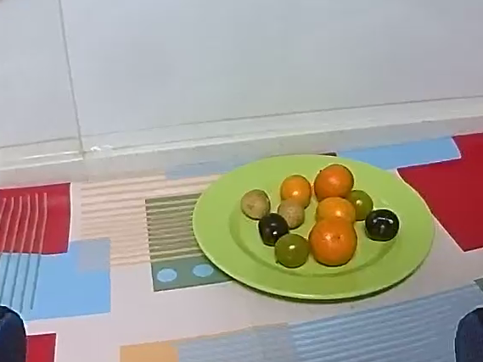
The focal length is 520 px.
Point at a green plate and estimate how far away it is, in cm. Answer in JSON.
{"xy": [226, 236], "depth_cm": 45.9}
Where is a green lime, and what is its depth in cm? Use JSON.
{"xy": [291, 251], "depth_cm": 42.6}
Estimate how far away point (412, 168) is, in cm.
57.1
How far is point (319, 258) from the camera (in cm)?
42.7
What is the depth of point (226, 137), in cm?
56.4
